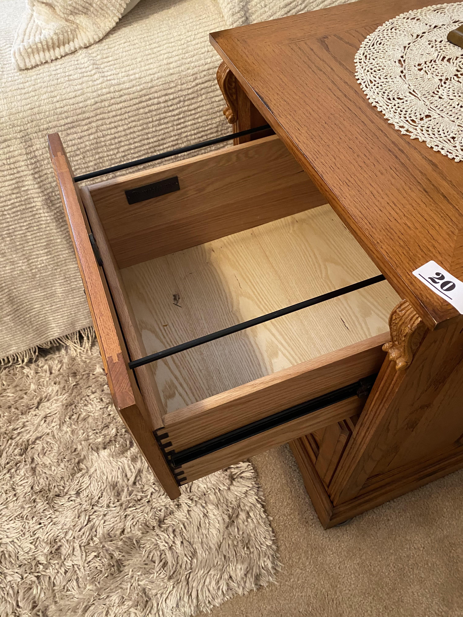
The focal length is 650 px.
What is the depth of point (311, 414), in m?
0.969
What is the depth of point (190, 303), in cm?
120.6
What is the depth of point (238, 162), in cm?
118.4
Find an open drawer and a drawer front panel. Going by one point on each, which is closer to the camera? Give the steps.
Open drawer: at (219, 284), depth ≈ 123.0 cm
Drawer front panel: at (107, 323), depth ≈ 79.4 cm
Comparison: 79.4 < 123.0
Answer: drawer front panel
